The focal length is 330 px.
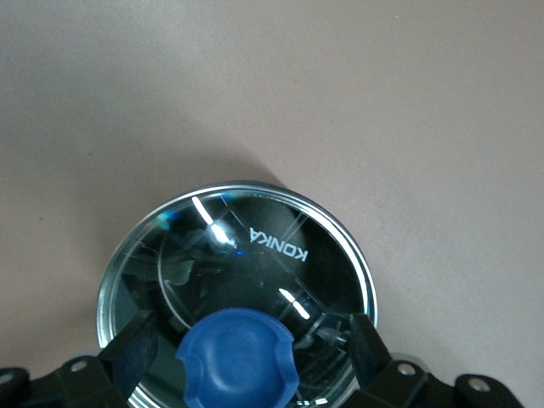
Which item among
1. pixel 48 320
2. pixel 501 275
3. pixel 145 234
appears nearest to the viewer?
pixel 145 234

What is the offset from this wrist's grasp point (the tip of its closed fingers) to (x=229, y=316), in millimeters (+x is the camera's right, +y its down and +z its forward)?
(-13, -7, 3)

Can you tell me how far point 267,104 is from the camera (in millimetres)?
265

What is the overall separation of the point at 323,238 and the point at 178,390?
0.143 meters

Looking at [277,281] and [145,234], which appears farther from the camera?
[277,281]

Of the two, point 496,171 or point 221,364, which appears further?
point 496,171

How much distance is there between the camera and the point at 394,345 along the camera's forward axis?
0.309m

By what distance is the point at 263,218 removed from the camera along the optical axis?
0.208 m

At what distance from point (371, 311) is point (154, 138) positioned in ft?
0.678

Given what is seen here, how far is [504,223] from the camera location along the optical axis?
297mm

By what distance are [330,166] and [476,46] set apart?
0.511 ft

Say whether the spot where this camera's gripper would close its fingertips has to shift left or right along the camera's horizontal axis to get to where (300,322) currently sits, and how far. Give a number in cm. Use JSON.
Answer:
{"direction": "right", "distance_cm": 2.8}

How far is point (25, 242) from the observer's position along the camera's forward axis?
0.268 m

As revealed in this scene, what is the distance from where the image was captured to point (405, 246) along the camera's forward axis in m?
0.294

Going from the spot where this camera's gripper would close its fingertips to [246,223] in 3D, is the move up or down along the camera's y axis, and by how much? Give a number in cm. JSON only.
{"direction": "up", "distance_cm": 5.2}

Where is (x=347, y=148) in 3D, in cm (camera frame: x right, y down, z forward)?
(6.1, -5.0, 27.6)

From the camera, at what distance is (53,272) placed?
0.898ft

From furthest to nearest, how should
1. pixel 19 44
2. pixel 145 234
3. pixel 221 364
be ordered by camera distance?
pixel 19 44, pixel 145 234, pixel 221 364

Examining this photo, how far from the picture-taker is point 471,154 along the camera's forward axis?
284 millimetres

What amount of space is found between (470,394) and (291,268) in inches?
5.33

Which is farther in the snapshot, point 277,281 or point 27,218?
point 27,218

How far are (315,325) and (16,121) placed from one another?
274 millimetres

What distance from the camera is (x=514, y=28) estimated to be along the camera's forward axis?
0.270 m

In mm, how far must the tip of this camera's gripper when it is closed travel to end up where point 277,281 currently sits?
60

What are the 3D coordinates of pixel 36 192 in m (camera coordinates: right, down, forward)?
(-0.192, -0.012, 0.263)

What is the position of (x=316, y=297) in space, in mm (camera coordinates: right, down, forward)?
(28, 60, 222)

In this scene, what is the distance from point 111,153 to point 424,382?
25.9cm
